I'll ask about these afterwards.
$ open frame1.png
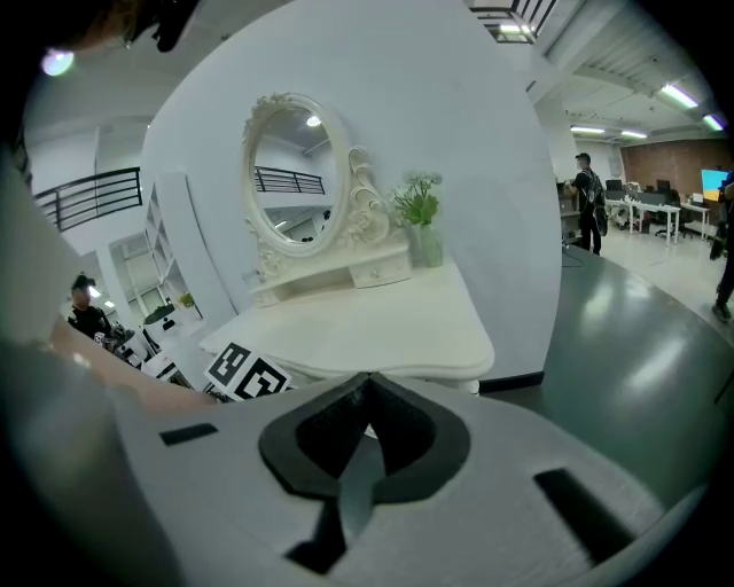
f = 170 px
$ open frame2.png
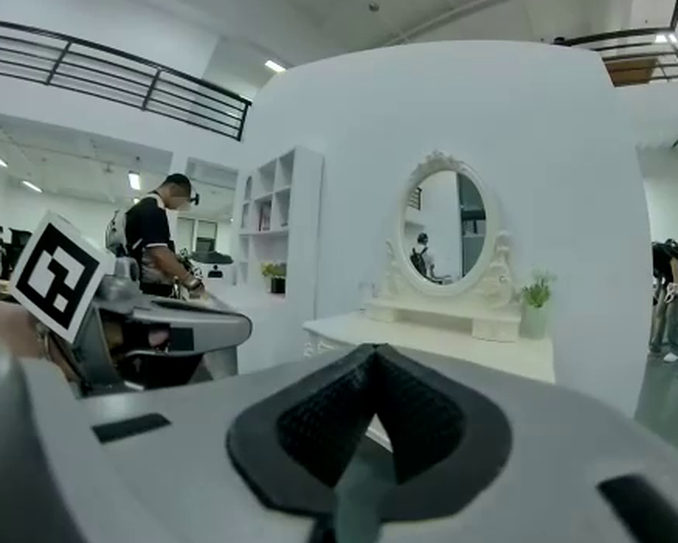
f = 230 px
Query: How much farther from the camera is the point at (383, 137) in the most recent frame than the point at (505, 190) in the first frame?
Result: 90.9 centimetres
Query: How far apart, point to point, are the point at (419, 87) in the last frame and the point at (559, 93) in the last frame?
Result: about 81.6 centimetres
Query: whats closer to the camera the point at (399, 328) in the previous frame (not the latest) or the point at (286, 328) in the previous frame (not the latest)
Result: the point at (399, 328) in the previous frame (not the latest)
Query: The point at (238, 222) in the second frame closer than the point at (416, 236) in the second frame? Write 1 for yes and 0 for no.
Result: 0
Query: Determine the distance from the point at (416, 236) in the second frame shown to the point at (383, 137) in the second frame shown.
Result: about 70.8 centimetres
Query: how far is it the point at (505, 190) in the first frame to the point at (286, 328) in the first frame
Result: about 74.6 centimetres
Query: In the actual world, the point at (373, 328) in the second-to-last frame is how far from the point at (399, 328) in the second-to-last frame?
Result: about 4.9 centimetres
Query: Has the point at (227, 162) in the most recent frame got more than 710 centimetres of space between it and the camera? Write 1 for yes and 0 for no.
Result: 0
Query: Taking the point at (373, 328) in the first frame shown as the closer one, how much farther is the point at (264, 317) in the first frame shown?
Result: about 28.0 centimetres
